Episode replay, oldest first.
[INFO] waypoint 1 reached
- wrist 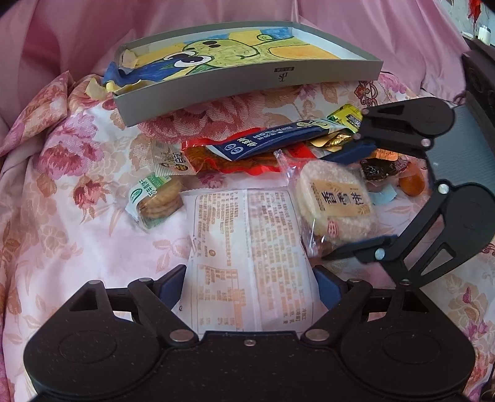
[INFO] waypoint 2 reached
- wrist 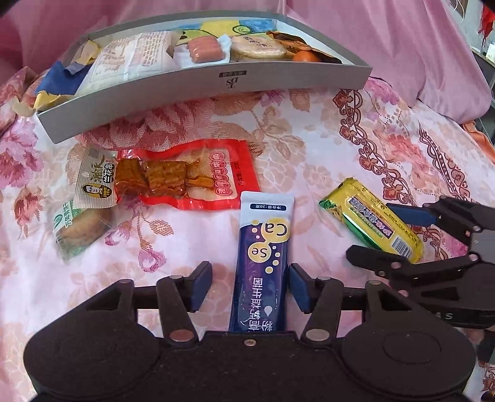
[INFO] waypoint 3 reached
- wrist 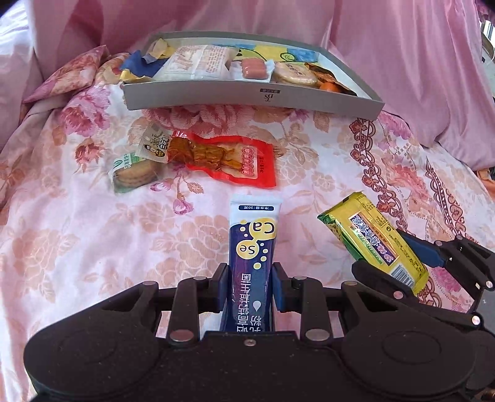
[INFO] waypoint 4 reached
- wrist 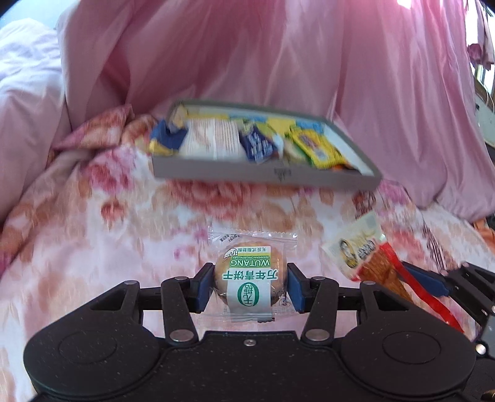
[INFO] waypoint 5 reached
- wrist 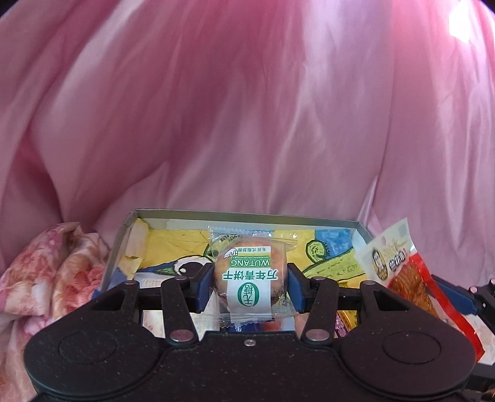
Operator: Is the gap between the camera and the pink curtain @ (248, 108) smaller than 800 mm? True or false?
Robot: true
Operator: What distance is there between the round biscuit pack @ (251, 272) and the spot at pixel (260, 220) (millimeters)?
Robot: ~195 mm
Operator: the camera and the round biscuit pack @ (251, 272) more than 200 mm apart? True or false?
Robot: false
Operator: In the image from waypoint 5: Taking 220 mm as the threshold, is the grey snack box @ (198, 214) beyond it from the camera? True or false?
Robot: true
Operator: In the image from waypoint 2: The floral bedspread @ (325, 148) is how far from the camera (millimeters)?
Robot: ~247 mm
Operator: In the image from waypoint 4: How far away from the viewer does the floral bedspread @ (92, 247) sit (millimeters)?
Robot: ~231 mm
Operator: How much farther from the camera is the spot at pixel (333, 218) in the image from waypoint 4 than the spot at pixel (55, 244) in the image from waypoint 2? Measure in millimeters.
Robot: 216 mm
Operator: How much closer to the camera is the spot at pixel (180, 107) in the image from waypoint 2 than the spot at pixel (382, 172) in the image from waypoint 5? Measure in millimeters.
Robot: 156 mm
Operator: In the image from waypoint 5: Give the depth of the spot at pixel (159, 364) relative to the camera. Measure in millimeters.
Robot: ~48 mm
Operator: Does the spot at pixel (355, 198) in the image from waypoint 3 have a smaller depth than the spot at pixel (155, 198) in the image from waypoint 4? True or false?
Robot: true
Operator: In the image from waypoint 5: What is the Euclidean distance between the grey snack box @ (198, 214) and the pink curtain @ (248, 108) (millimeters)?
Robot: ~183 mm
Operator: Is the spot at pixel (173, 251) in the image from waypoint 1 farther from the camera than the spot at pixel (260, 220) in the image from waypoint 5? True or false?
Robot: false
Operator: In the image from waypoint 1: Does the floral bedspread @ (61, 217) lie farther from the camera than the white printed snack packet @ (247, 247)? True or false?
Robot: true
